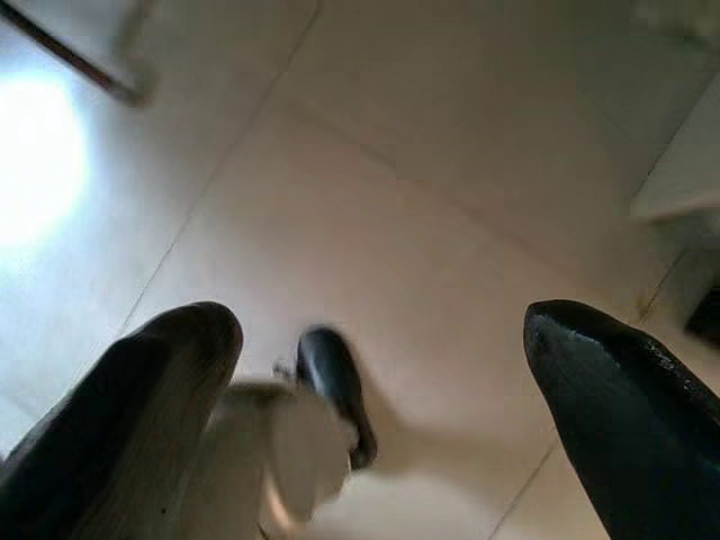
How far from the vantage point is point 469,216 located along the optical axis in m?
0.605

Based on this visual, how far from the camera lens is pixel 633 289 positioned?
23.17 inches

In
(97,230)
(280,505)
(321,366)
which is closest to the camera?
(280,505)

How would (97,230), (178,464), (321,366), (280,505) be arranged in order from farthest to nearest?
(97,230), (321,366), (280,505), (178,464)

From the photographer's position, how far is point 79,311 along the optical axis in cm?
68.9

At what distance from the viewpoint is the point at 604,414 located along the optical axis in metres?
0.072

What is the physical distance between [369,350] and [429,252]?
0.511ft

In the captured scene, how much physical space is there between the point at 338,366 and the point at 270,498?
1.207 feet

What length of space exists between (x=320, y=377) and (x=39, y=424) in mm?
536

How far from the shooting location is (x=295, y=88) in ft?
2.061

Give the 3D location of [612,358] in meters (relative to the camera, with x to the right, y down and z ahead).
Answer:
(0.038, 0.014, 0.069)

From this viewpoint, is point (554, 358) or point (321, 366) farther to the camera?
point (321, 366)

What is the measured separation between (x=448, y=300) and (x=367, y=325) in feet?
0.375

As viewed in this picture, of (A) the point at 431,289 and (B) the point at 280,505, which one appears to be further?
(A) the point at 431,289

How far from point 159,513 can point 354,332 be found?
1.827ft

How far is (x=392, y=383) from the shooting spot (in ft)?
2.036

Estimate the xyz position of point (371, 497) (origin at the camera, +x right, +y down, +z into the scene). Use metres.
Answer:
(0.015, 0.322, 0.628)

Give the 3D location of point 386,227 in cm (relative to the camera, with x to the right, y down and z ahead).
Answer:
(3.5, -5.0, 61.5)

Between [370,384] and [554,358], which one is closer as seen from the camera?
[554,358]

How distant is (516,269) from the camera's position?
0.599 metres

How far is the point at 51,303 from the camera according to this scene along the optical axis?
0.697 meters

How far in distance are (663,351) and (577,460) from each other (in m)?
0.026

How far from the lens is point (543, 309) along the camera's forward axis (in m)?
0.091
